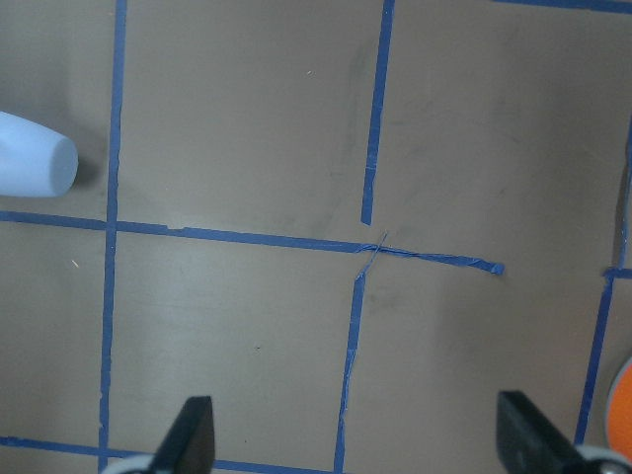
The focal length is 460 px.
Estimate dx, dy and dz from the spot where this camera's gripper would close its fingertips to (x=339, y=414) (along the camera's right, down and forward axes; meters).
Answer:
(0.010, 0.118, 0.298)

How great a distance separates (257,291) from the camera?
0.444 metres

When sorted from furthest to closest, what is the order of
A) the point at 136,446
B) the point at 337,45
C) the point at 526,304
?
the point at 136,446
the point at 526,304
the point at 337,45

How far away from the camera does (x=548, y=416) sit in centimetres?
45.3

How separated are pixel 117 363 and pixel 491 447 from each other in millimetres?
384

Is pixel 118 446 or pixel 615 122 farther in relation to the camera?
pixel 118 446

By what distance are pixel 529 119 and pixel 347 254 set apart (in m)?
0.206

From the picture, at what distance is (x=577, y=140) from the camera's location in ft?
1.369

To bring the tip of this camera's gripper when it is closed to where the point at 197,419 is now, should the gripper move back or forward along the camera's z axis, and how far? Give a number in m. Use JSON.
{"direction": "back", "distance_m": 0.032}

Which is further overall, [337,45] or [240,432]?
[240,432]

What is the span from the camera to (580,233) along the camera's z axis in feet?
1.405

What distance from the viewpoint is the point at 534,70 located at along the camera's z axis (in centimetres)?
41.0

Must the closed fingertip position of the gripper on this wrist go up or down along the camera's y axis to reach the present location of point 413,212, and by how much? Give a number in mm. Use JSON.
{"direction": "up", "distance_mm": 82}

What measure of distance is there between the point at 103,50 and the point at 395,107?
0.272 meters

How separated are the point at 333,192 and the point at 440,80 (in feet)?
0.457

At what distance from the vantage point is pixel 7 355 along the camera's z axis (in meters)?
0.460

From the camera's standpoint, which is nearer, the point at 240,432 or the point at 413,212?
the point at 413,212

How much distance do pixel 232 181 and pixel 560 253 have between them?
12.43 inches

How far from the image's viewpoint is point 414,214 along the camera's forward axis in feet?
1.410

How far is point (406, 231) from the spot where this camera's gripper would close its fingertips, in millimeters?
288

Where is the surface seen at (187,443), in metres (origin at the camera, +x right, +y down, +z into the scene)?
(-0.033, 0.053, 0.117)

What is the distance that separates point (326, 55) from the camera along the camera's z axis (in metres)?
0.413

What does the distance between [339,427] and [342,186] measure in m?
0.240

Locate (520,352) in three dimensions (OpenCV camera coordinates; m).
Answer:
(0.198, 0.110, 0.445)

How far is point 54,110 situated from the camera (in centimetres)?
42.7

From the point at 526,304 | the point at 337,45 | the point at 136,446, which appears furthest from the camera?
the point at 136,446

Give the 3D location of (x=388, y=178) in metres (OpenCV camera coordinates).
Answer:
(0.066, -0.056, 0.426)
